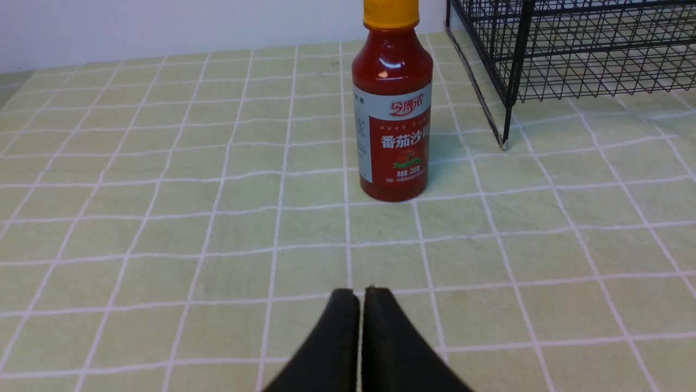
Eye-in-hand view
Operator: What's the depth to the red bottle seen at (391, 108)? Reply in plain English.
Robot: The camera is 30.3 cm from the red bottle seen at (391, 108).
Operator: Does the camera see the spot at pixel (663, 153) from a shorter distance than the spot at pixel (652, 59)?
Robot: Yep.
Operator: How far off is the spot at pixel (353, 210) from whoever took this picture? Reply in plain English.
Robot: 34.7 cm.
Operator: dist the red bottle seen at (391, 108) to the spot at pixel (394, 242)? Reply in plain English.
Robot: Best guess: 8.6 cm.
